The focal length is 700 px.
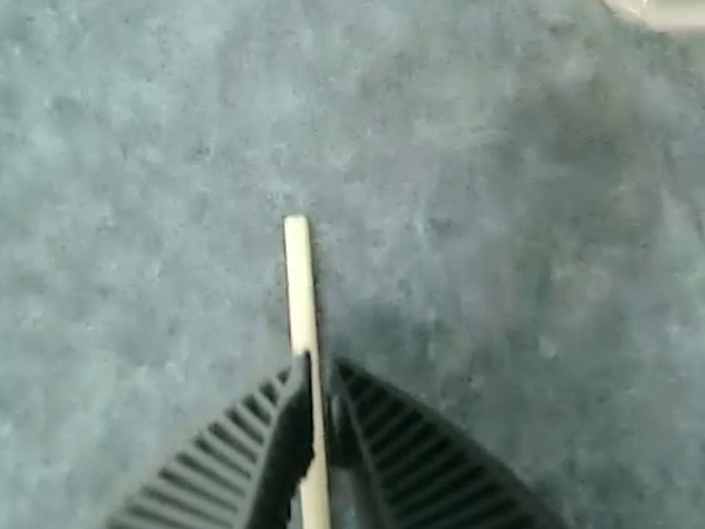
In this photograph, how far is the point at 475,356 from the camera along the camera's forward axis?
0.448ft

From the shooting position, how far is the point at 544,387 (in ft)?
0.439

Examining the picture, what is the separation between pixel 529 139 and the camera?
0.145 meters

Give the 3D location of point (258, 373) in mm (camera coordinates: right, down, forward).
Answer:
(-19, 22, 140)

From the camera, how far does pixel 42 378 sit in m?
0.143

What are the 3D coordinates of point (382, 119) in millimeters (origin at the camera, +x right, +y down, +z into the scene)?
(6, -31, 150)

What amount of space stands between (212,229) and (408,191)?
42mm

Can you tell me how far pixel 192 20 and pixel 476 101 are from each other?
2.61 inches

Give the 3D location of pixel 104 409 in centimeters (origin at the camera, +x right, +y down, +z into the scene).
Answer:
(-4.9, 2.9, 14.1)

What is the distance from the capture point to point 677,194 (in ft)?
0.460

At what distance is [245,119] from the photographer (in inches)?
6.01

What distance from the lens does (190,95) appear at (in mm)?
155

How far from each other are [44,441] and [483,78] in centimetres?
11.6

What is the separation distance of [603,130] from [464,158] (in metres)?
0.030

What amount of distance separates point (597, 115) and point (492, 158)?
0.079ft

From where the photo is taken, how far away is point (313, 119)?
0.497ft

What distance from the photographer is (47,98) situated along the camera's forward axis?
158 mm

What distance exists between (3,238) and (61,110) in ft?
0.100
